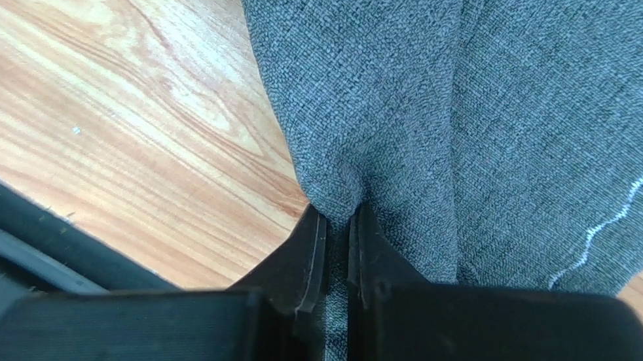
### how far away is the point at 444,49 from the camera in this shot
~0.126 m.

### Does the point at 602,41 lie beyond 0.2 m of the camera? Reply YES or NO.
NO.

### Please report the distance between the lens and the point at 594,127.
~0.145 m.

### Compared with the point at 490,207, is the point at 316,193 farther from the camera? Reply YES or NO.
NO.

